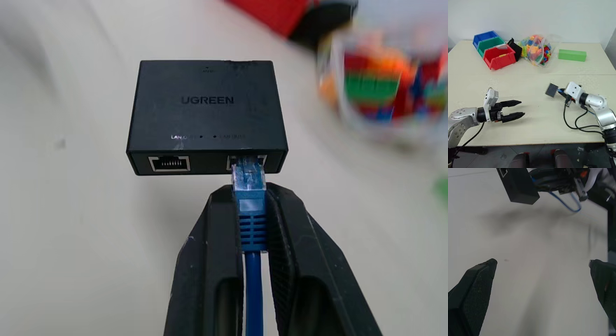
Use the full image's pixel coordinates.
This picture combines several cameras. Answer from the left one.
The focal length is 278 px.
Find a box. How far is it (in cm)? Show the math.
Position in the image: (206, 115)
Edge pixels: (131, 117), (282, 117)
Size in the image = 282 - 131 = 151 px
Physical size ≈ 5.6 cm
Depth = focal length * physical size / size in the image = 278 * 5.6 / 151 = 10.3 cm
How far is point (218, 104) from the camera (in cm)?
10.4
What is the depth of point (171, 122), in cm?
9.9
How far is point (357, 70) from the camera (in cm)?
31.0
